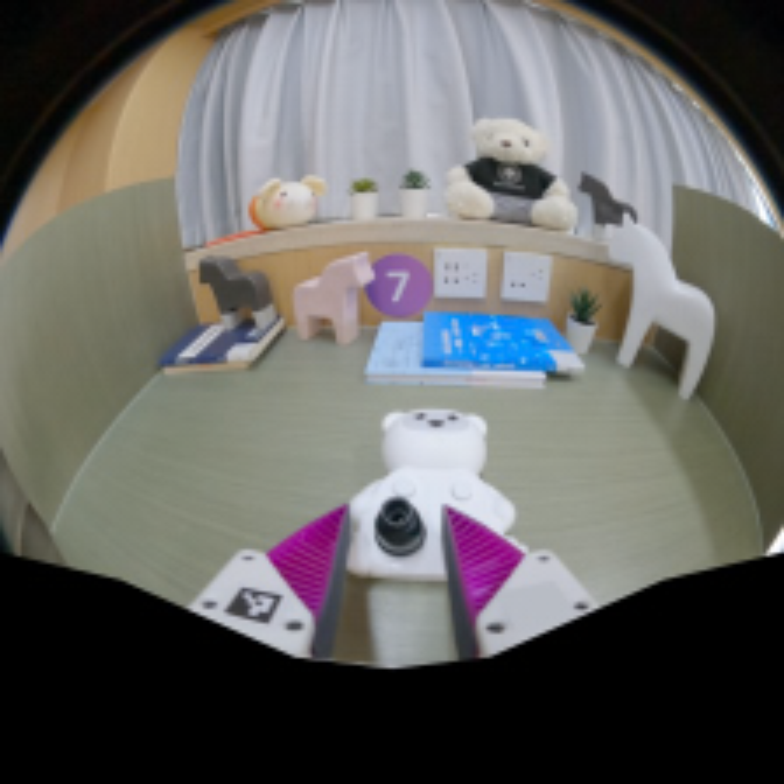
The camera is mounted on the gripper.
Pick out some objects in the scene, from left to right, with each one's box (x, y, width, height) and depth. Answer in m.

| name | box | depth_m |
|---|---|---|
| blue book | [158, 318, 126, 53] | 0.467 |
| black horse figurine | [200, 256, 76, 73] | 0.463 |
| plush toy | [248, 175, 78, 56] | 0.479 |
| pink horse figurine | [294, 252, 80, 91] | 0.454 |
| white bear figurine | [346, 410, 168, 171] | 0.225 |
| small potted plant | [350, 178, 28, 42] | 0.525 |
| blue book | [364, 322, 182, 66] | 0.431 |
| black cylindrical knob | [374, 497, 53, 59] | 0.157 |
| small potted plant | [399, 172, 31, 48] | 0.479 |
| blue book | [424, 312, 160, 62] | 0.432 |
| white power socket | [434, 248, 52, 50] | 0.472 |
| plush toy | [444, 119, 134, 112] | 0.432 |
| white power socket | [500, 252, 53, 49] | 0.460 |
| small potted plant | [567, 287, 35, 67] | 0.430 |
| black horse figurine | [578, 175, 59, 49] | 0.414 |

